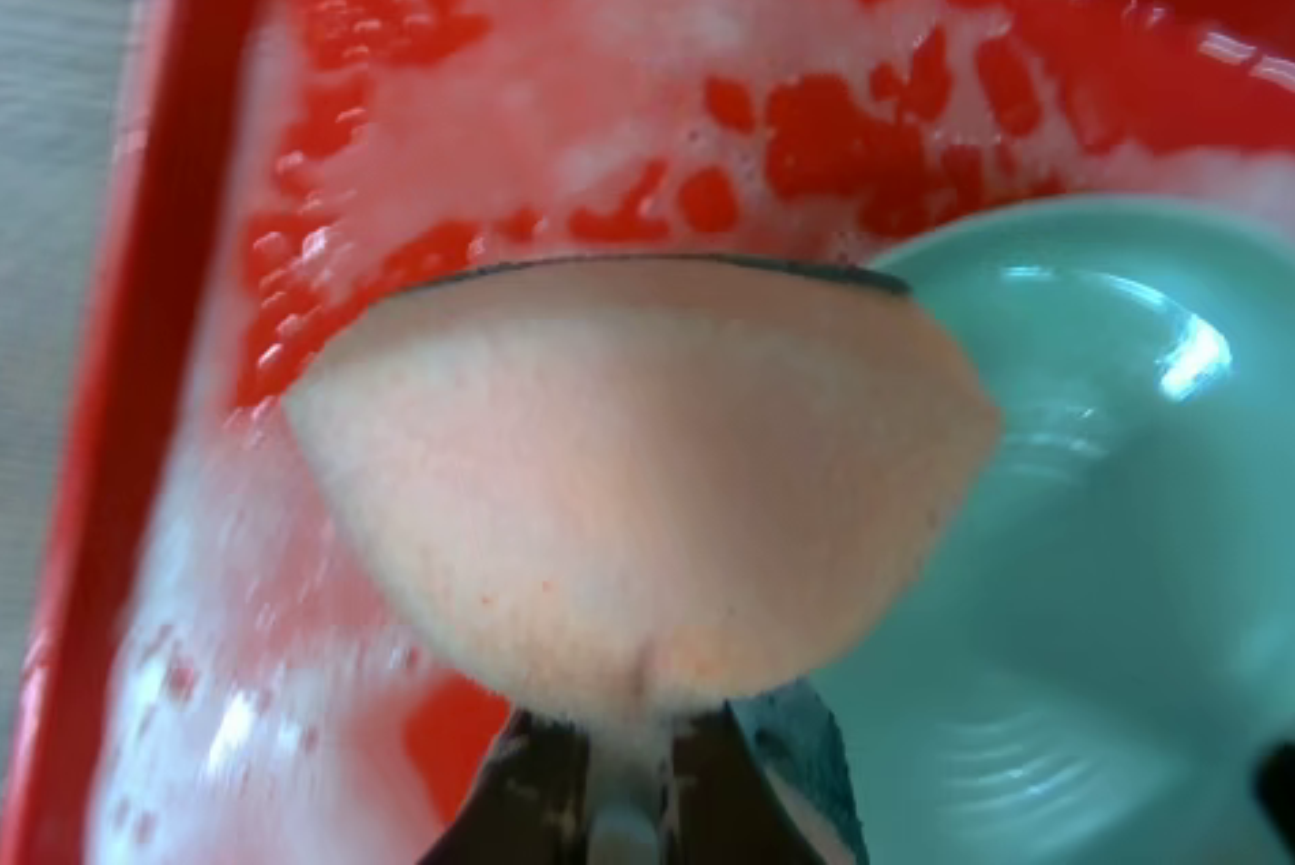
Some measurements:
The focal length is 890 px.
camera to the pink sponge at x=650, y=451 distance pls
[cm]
Approx. 7.7cm
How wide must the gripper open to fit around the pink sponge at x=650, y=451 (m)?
Approx. 0.043m
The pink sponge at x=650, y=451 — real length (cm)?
Approx. 6.3cm
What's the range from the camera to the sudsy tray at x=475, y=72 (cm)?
Approx. 15.0cm
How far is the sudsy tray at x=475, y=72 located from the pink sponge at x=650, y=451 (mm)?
Approx. 97mm
